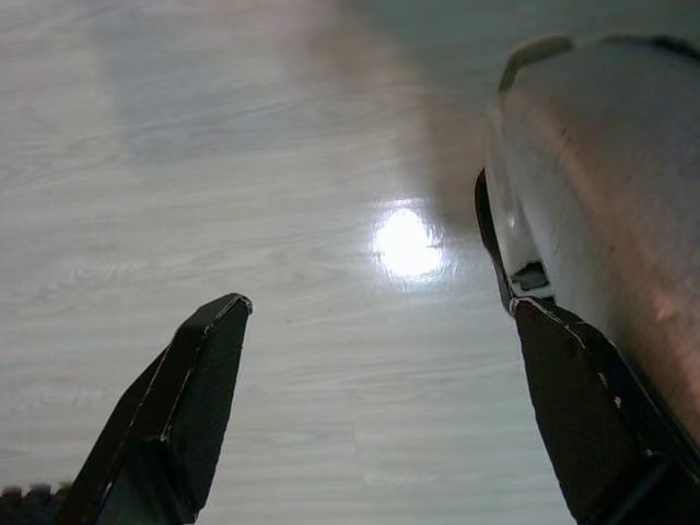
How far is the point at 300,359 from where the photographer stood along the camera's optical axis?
23.87 inches

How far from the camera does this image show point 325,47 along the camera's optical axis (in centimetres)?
48.5

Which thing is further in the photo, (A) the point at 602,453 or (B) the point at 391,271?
(B) the point at 391,271

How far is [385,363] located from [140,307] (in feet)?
1.118

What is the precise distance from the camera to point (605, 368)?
7.3cm

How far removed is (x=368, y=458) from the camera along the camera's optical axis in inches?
25.63

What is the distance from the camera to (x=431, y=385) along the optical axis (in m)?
0.602

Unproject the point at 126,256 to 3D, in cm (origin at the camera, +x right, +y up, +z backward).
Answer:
(-30.0, 0.7, -58.5)

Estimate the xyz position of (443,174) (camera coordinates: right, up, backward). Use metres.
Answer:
(0.102, 0.101, -0.516)

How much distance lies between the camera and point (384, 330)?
1.915ft

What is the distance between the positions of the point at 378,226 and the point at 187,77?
0.280 metres

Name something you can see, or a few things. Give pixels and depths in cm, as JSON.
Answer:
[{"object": "floor", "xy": [272, 163], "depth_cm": 52.9}]

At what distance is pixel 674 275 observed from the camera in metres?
0.086

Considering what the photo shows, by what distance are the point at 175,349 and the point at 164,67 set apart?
20.61 inches

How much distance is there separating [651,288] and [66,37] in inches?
24.77

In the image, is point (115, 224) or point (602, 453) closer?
point (602, 453)

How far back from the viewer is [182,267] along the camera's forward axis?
0.582 m

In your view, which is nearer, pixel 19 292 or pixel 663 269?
pixel 663 269
